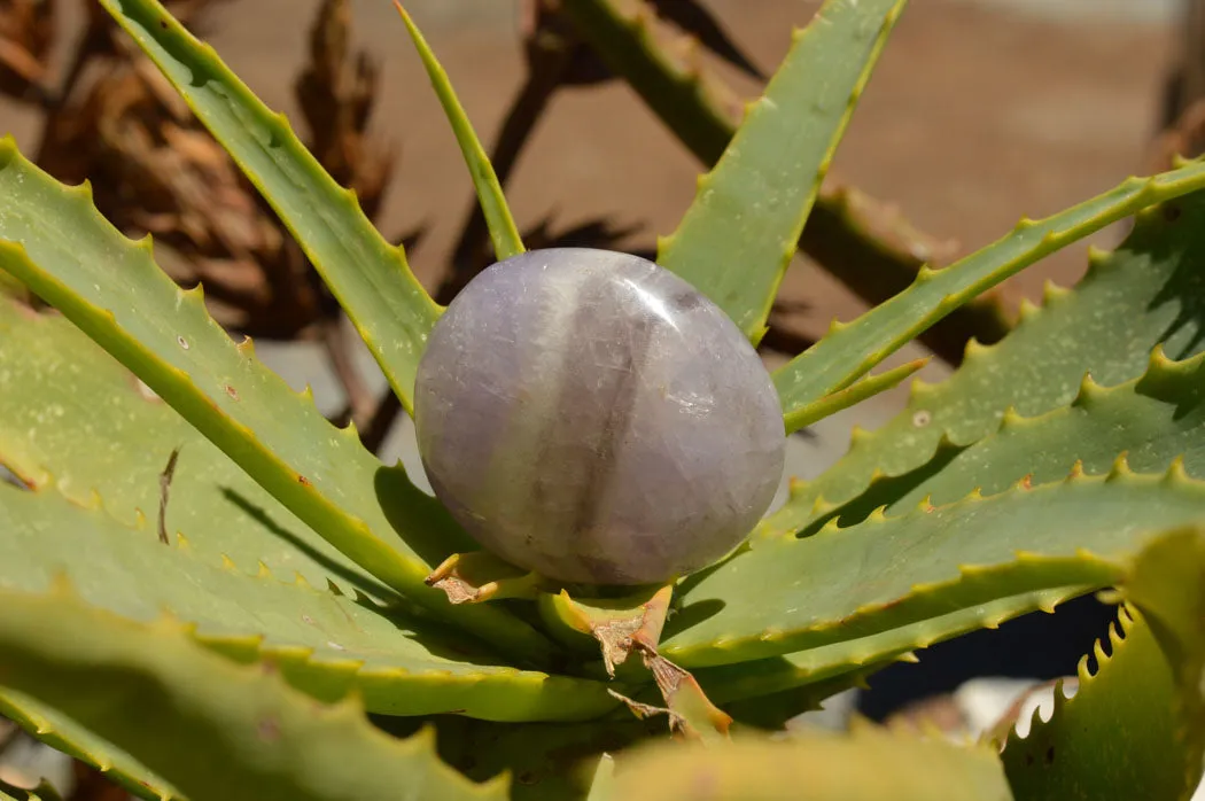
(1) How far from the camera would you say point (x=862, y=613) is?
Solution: I'd say 25.5 cm.
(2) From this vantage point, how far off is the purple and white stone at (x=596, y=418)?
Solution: Roughly 26.4 cm from the viewpoint.
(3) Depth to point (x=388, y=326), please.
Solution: It's roughly 31.6 cm from the lens.
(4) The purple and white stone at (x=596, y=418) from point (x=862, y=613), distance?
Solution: Best guess: 4.5 cm.
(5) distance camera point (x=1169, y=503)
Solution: It's roughly 24.7 cm from the lens.
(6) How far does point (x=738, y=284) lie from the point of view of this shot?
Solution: 32.3 cm, roughly.
